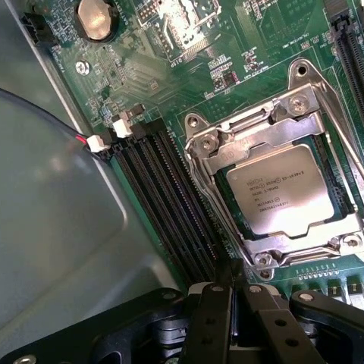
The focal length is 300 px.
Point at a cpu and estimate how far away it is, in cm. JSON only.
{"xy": [279, 190], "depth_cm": 14.4}
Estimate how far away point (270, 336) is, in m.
0.077
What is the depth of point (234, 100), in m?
0.144
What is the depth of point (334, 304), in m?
0.099
